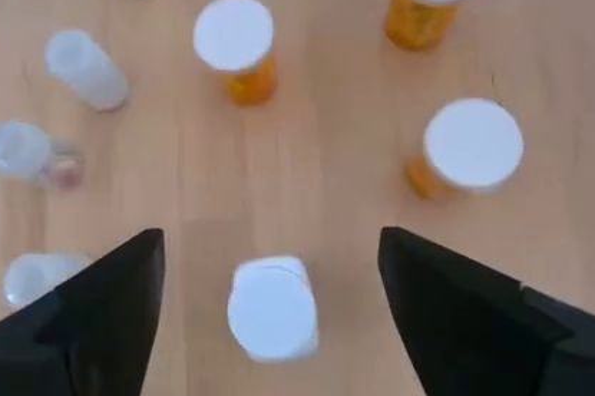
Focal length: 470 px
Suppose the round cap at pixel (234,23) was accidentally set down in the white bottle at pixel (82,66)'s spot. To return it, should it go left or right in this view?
right
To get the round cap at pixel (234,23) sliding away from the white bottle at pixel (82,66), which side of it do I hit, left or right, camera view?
left
